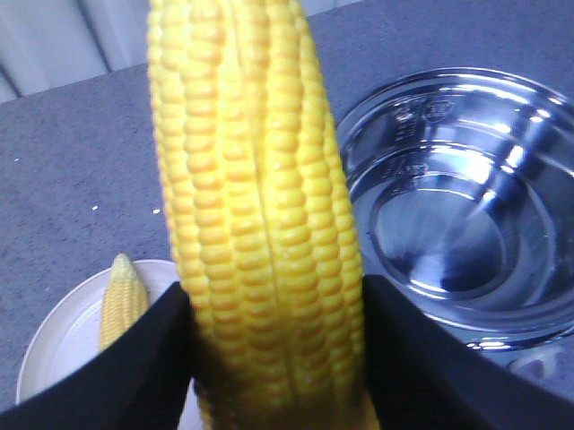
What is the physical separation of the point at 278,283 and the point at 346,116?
0.302 m

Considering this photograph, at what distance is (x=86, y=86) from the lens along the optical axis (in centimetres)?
61.0

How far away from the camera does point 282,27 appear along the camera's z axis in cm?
9.0

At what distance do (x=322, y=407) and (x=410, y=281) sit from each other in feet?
0.996

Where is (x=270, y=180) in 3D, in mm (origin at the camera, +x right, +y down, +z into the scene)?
(-1, -3, 88)

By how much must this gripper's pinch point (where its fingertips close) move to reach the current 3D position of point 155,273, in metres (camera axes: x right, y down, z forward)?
(-0.117, 0.046, 0.310)

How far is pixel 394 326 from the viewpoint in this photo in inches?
3.33

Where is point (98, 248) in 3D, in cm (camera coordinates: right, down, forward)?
(-19.0, 5.6, 47.4)

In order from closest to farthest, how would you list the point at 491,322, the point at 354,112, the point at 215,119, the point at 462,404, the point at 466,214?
the point at 462,404, the point at 215,119, the point at 491,322, the point at 354,112, the point at 466,214

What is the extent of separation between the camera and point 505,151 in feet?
1.376

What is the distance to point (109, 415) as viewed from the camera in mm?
61

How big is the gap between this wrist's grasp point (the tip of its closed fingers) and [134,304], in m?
0.307

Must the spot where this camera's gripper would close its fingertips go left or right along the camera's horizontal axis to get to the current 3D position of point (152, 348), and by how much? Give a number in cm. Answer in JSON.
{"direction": "left", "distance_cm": 2.2}

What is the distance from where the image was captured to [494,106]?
408 mm

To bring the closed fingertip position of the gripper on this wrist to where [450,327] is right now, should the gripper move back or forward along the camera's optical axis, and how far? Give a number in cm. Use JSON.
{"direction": "forward", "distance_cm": 16.9}

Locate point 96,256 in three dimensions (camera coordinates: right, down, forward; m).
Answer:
(-0.190, 0.064, 0.469)

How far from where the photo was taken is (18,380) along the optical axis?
0.376 meters

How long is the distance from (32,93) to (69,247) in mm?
260

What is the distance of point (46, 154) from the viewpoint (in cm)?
55.3

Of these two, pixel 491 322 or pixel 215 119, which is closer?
pixel 215 119

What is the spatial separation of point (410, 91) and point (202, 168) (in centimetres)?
34.2

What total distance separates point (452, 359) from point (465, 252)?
1.209 feet

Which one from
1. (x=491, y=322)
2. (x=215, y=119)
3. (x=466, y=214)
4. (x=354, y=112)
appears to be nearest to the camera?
(x=215, y=119)

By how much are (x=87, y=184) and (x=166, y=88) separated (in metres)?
0.477

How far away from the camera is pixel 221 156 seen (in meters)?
0.088

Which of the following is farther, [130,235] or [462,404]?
[130,235]

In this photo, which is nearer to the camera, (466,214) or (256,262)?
(256,262)
